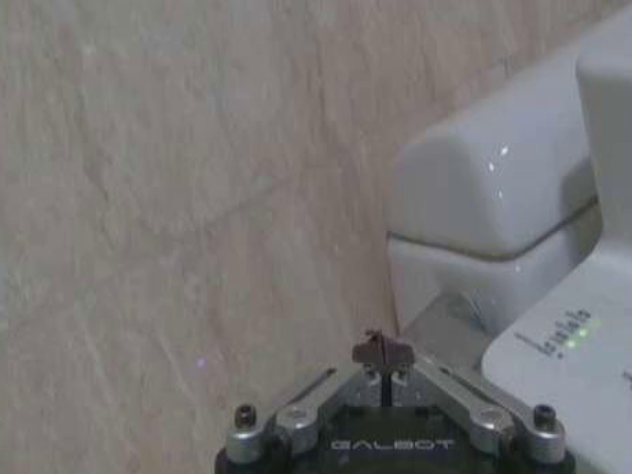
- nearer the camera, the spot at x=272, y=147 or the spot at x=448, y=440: The spot at x=448, y=440
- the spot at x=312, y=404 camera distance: 5.5 inches
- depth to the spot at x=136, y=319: 11.9 inches
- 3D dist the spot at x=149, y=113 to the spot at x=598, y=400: 11.1 inches
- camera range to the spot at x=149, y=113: 12.0 inches
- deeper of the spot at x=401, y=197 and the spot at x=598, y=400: The spot at x=401, y=197
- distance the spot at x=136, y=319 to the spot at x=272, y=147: 4.9 inches
